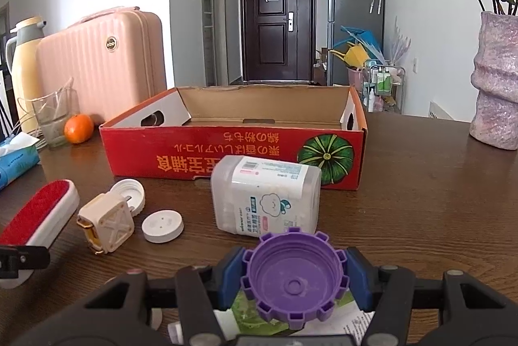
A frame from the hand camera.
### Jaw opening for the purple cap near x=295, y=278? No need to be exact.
0.05 m.

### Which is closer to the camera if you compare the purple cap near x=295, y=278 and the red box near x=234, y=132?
The purple cap.

